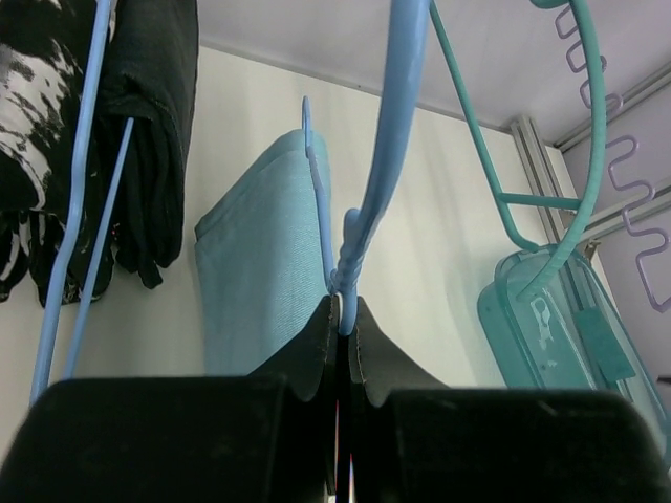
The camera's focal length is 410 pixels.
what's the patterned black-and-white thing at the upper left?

a piece of fabric, likely a garment

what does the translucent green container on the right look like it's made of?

plastic

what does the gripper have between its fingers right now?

a blue hanger

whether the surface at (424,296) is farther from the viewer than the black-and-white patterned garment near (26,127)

Yes.

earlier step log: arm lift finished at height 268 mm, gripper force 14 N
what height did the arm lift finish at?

The arm lift finished at 268 mm.

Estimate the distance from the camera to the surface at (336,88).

About 724 mm.

